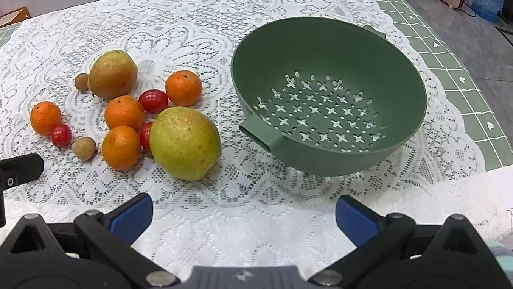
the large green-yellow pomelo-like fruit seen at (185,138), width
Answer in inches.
2.6 inches, roughly.
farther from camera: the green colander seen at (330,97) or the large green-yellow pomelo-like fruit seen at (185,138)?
The green colander, I'd say.
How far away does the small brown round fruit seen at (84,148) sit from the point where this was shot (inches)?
Around 11.0 inches.
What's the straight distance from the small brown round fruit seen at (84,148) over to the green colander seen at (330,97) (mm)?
I'd say 302 millimeters.
